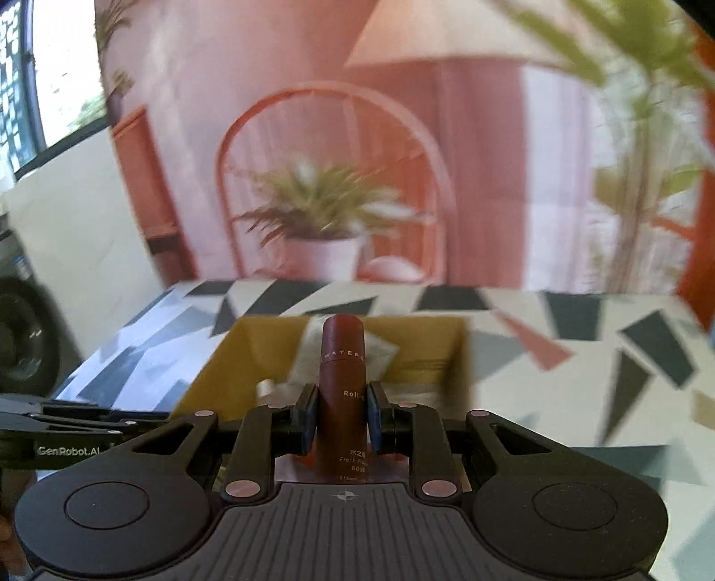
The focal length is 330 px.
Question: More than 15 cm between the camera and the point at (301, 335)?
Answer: Yes

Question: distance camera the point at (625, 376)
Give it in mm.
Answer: 267 mm

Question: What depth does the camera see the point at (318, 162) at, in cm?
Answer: 46.7 cm

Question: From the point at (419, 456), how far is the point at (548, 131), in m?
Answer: 0.428 m

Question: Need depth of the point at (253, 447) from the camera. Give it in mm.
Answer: 71 mm

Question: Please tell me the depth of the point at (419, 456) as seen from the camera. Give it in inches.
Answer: 2.7 in

